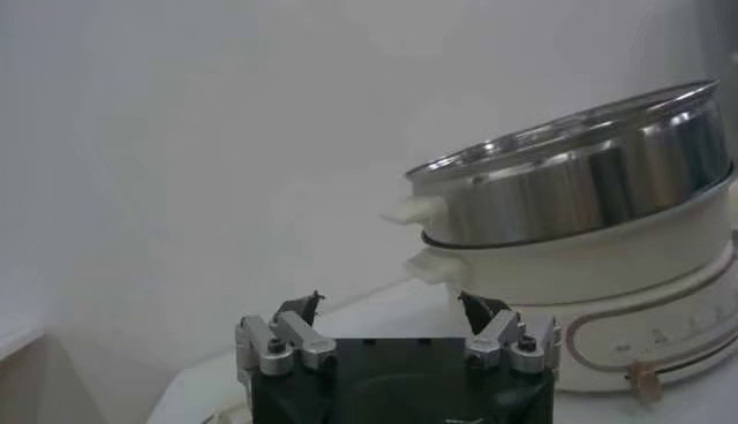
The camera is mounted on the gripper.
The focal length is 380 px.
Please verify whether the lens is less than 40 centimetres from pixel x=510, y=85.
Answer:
No.
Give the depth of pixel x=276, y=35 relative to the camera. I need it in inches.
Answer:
Roughly 25 inches.
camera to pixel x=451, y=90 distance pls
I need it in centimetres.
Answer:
Roughly 74 centimetres.
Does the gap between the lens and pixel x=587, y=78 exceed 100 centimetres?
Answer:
No.
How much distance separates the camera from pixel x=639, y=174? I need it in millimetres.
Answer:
Roughly 247 millimetres.
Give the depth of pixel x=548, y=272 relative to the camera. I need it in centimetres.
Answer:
Roughly 27 centimetres.
